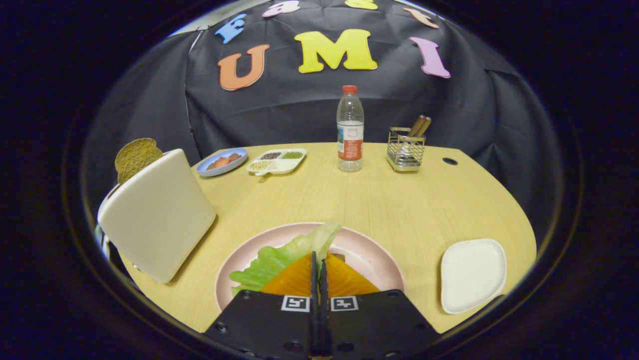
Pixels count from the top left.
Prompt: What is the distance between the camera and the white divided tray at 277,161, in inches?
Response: 18

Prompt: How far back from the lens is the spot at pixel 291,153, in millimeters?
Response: 507

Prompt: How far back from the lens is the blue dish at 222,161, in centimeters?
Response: 47

